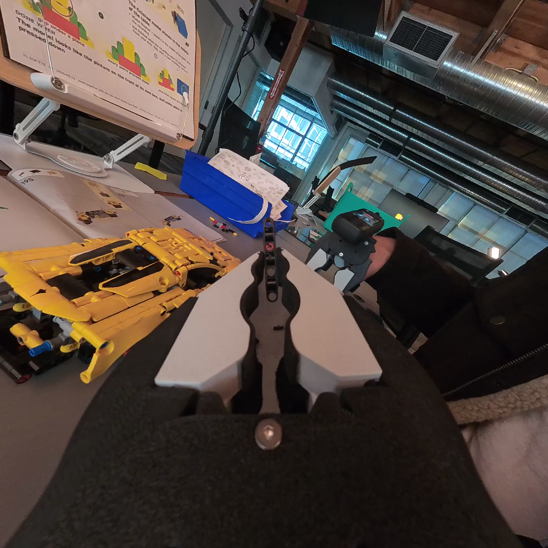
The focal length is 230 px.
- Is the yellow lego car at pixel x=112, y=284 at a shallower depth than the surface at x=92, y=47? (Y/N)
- Y.
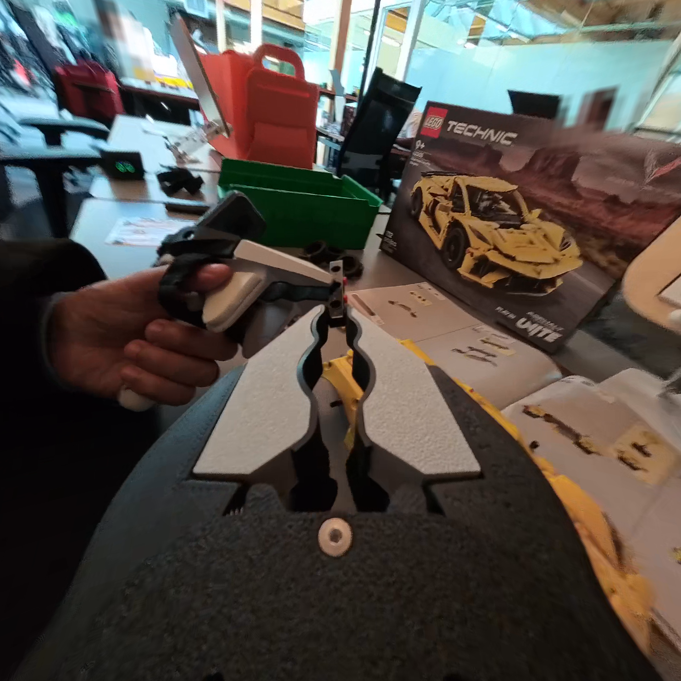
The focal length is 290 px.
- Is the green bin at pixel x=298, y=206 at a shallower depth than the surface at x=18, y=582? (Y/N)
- N.
